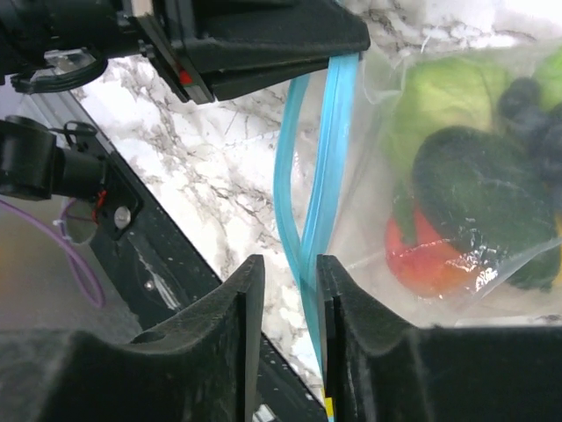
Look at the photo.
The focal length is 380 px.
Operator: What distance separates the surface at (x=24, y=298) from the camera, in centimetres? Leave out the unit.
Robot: 63.5
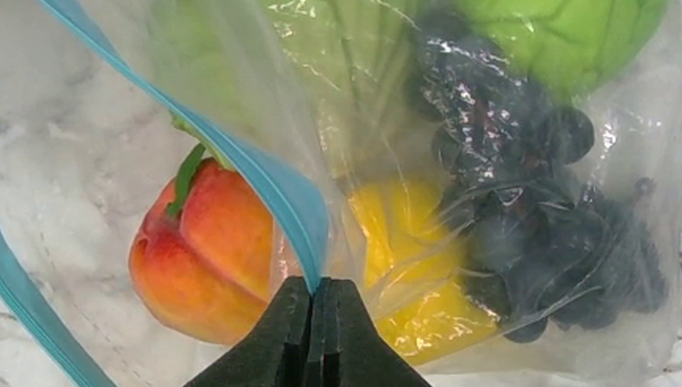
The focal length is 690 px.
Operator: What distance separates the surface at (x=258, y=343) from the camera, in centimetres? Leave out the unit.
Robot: 10.3
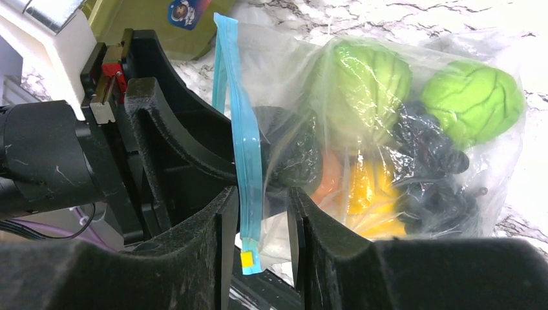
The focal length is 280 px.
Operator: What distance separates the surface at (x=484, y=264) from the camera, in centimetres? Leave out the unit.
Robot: 3.2
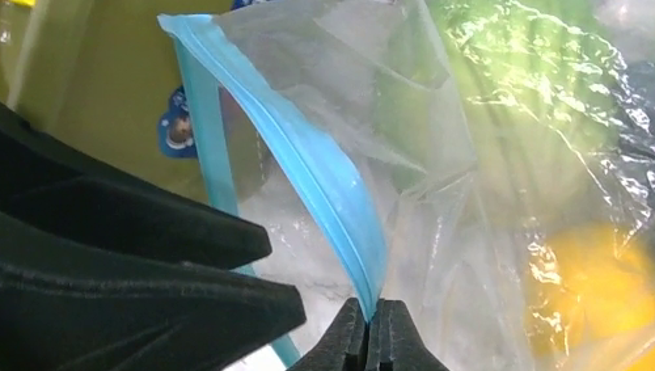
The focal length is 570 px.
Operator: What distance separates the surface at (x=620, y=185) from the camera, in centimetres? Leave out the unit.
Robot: 19.2
